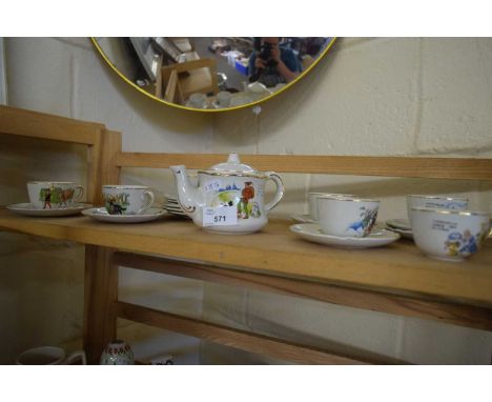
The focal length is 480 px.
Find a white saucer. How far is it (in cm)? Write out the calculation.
Pixel: (344, 241)
Edges: (290, 229), (397, 239)
Size in pixels = sqrt((397 - 290)^2 + (239 - 229)^2) = 107 px
Actual size ≈ 12.3 cm
Depth = focal length * actual size / size in pixels = 480 * 12.3 / 107 = 55.2 cm
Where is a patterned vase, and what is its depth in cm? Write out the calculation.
Pixel: (117, 354)
Edges: (101, 356), (132, 352)
Size in pixels = sqrt((132 - 101)^2 + (356 - 352)^2) = 31 px
Actual size ≈ 5.3 cm
Depth = focal length * actual size / size in pixels = 480 * 5.3 / 31 = 82.1 cm
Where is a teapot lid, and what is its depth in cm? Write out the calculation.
Pixel: (232, 167)
Edges: (200, 171), (263, 175)
Size in pixels = sqrt((263 - 200)^2 + (175 - 171)^2) = 63 px
Actual size ≈ 8.1 cm
Depth = focal length * actual size / size in pixels = 480 * 8.1 / 63 = 61.7 cm
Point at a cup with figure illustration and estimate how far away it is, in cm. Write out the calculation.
Pixel: (347, 215)
Edges: (318, 214), (376, 217)
Size in pixels = sqrt((376 - 318)^2 + (217 - 214)^2) = 58 px
Actual size ≈ 6.8 cm
Depth = focal length * actual size / size in pixels = 480 * 6.8 / 58 = 56.3 cm
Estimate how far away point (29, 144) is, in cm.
86.3
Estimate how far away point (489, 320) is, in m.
0.61
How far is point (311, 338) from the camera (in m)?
0.98
